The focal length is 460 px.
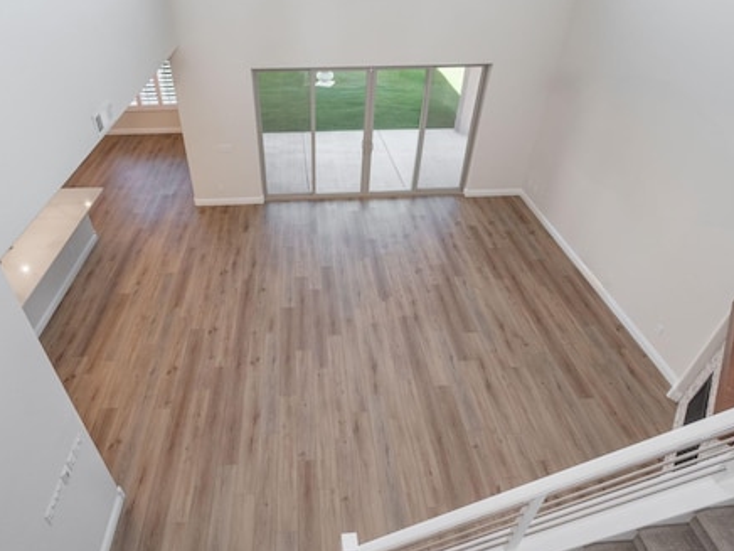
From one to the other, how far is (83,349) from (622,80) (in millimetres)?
5989

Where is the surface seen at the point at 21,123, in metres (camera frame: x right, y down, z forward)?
(-1.71, -0.75, 2.10)

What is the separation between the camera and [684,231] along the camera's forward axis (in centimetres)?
420

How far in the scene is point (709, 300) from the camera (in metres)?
4.00

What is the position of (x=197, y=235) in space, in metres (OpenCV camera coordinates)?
(-2.31, -0.55, 6.01)

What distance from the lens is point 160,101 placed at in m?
8.56

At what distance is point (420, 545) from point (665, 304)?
3.06 m

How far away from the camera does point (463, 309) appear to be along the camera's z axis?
5159 mm

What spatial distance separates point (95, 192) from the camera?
18.1 feet

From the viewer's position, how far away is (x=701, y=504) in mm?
2328

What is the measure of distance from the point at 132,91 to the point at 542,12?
469 centimetres

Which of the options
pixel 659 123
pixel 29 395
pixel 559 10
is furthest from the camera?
pixel 559 10

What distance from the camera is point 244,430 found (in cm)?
382

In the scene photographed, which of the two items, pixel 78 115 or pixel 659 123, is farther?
pixel 659 123

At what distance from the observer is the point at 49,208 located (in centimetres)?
519

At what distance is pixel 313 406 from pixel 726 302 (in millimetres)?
3350

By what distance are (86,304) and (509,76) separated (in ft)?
19.0

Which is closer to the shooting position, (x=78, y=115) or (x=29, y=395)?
(x=29, y=395)

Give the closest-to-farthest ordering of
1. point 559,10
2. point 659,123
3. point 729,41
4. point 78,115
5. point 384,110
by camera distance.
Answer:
point 78,115 < point 729,41 < point 659,123 < point 559,10 < point 384,110

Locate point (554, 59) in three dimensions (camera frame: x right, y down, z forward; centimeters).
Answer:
(229, -268, 598)

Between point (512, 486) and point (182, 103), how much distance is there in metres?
5.50

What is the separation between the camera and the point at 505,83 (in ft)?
20.1

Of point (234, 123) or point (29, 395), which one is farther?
point (234, 123)
